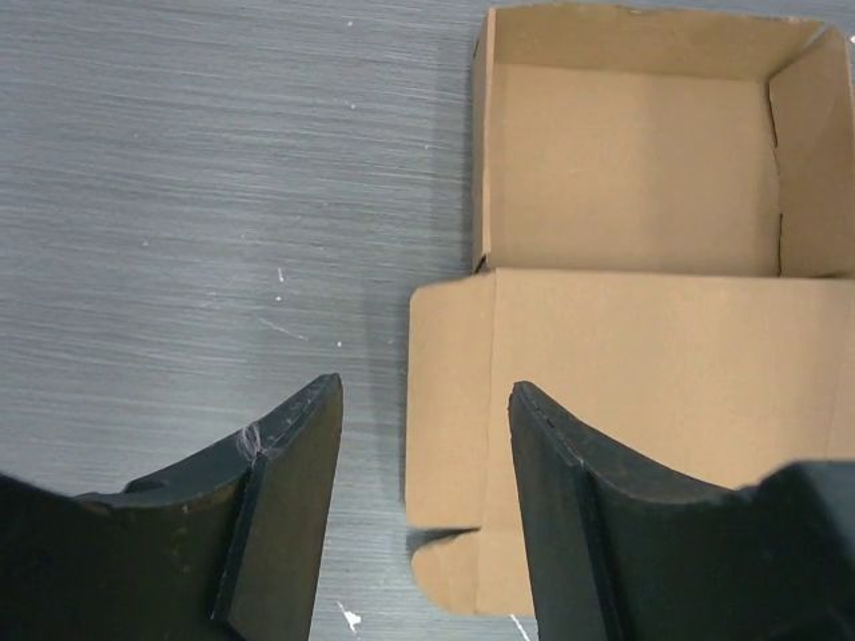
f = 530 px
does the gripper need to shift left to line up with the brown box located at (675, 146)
no
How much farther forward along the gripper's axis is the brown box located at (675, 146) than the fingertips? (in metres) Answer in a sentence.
Depth-wise, along the approach, the brown box located at (675, 146) lies in front of the fingers by 0.300 m.
